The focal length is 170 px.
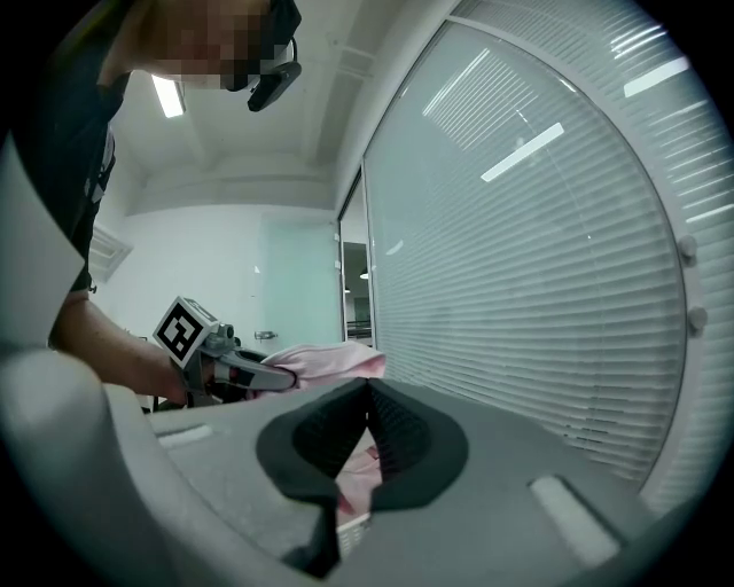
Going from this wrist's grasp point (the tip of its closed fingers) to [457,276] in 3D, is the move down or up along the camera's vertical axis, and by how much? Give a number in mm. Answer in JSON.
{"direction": "up", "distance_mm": 101}

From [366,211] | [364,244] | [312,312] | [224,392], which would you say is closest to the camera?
[224,392]

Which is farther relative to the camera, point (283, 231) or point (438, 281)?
point (283, 231)

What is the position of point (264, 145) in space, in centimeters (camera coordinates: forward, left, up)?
(184.7, 151.9, 217.4)

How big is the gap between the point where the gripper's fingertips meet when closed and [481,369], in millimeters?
470

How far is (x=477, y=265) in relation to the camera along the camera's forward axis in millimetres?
429

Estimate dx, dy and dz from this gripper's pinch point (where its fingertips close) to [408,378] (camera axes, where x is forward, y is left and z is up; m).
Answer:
(0.615, -0.193, -0.339)

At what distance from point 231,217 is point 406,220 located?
213.5 cm

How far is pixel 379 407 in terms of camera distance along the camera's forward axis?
0.291 ft

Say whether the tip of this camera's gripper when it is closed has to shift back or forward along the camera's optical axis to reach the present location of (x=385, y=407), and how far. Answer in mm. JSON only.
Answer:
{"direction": "back", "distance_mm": 24}

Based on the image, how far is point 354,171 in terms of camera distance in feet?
4.53

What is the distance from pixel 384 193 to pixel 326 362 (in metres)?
0.97

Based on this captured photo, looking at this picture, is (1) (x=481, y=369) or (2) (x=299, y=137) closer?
(1) (x=481, y=369)

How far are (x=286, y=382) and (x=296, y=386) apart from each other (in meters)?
0.02

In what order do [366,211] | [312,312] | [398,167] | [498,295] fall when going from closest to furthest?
1. [498,295]
2. [398,167]
3. [366,211]
4. [312,312]

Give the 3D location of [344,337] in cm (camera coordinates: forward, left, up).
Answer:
(191.9, 26.1, -51.6)

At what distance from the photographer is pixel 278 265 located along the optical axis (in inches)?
70.35

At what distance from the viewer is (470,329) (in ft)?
1.48

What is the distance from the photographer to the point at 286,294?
5.830 ft

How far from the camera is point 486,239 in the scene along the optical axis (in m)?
0.40

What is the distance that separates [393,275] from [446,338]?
1.351 ft

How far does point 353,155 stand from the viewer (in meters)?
1.44

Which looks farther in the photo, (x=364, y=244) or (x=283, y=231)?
(x=364, y=244)

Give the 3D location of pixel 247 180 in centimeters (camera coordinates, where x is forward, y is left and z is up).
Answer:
(186.0, 167.3, 155.7)

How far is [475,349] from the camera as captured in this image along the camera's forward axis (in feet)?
1.42

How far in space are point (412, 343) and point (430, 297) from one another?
225 millimetres

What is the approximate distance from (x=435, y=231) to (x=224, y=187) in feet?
9.04
